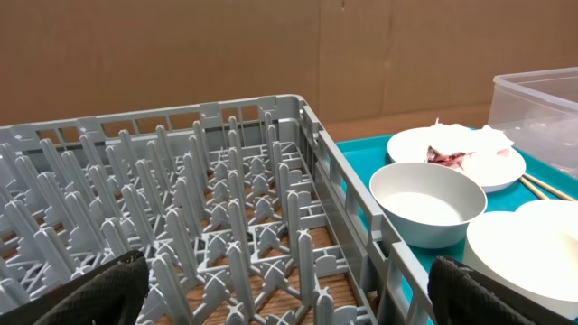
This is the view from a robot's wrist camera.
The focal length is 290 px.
The teal tray at column 364, row 152 lies ahead of the gripper tips, along the gripper axis, by 0.394 m.
The lateral offset of the teal tray at column 364, row 152 from the gripper fingertips is 0.128 m right.
